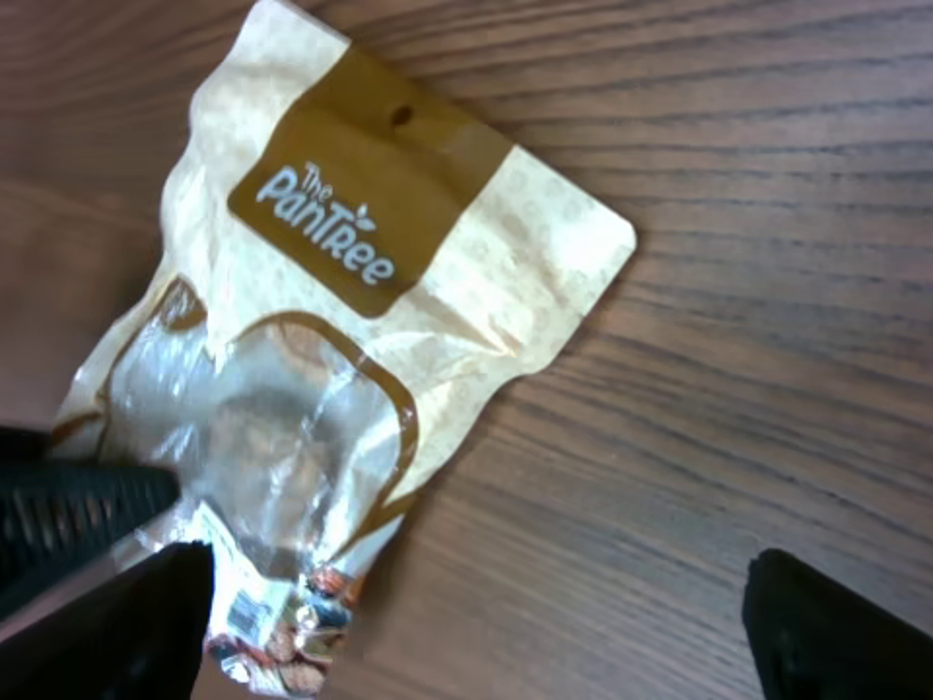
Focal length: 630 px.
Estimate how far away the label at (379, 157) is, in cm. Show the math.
True size ≈ 6.9 cm
Edges: (303, 265), (425, 92)
Apparent size = √((425 − 303)² + (265 − 92)²) = 212 px
Depth = focal length × true size / apparent size = 630 × 6.9 / 212 = 20.5 cm
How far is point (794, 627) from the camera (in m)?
0.080
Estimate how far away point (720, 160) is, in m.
0.166
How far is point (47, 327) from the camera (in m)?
0.374
